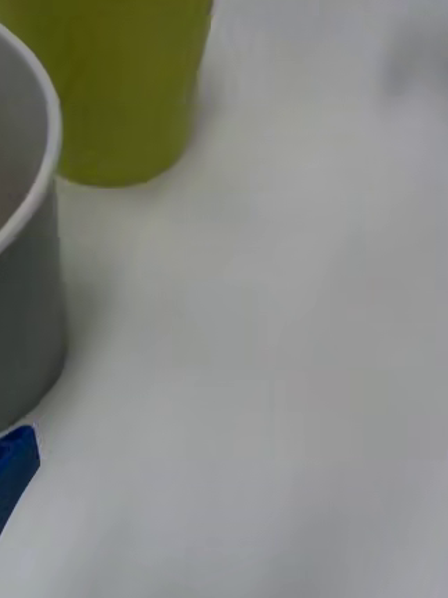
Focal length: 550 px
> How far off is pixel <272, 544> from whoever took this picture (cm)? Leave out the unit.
38
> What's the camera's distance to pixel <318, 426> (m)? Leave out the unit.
0.43
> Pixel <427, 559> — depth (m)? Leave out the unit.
0.38
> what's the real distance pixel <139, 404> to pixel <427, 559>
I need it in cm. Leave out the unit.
24
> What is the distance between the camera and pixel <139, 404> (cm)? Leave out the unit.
42
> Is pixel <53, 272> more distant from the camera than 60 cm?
no
